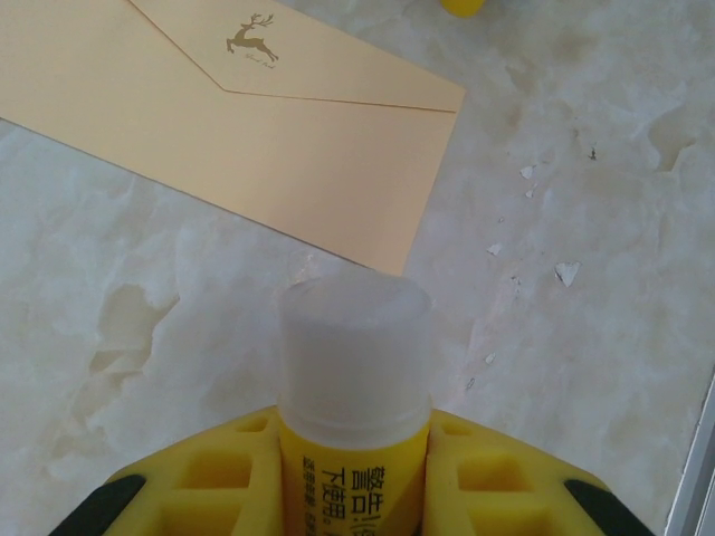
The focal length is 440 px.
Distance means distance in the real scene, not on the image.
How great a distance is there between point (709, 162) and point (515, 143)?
0.413 feet

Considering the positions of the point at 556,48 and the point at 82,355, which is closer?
the point at 82,355

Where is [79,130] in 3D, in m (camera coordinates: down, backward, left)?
(-0.063, -0.195, 0.121)

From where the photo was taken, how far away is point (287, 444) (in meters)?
0.068

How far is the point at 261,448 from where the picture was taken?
0.241ft

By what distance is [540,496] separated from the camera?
0.061 meters

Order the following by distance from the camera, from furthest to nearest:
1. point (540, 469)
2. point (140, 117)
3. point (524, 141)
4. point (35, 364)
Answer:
point (524, 141)
point (140, 117)
point (35, 364)
point (540, 469)

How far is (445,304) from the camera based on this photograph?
0.215m

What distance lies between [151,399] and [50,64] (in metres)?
0.157

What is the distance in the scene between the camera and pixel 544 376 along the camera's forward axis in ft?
0.719

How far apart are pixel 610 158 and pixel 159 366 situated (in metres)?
0.257

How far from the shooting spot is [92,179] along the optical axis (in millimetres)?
193

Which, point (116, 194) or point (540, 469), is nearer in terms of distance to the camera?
point (540, 469)

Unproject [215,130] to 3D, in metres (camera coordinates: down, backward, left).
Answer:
(-0.066, -0.205, 0.063)

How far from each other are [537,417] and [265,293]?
146mm

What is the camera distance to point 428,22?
0.235 m

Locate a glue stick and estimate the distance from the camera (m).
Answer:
(353,369), 0.061 m

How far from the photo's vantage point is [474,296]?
218 millimetres
